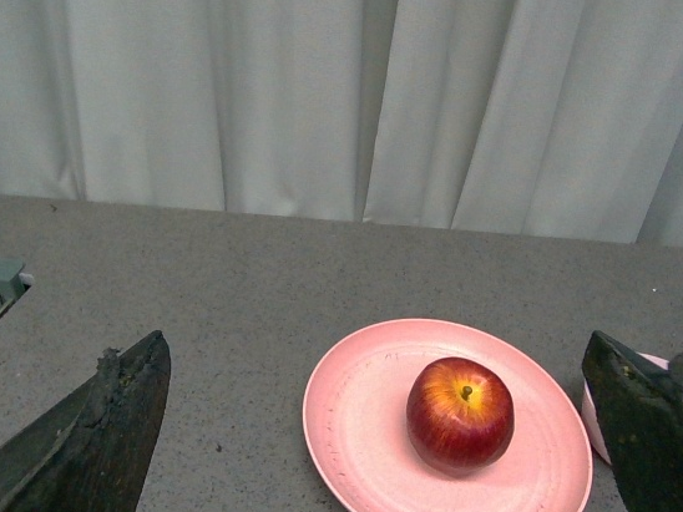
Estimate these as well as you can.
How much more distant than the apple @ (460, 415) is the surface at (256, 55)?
25 centimeters
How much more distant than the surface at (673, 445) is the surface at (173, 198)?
64 centimeters
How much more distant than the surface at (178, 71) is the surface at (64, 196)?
12 centimeters
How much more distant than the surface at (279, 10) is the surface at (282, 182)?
13 centimeters
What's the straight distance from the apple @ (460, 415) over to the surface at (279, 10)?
48 centimeters
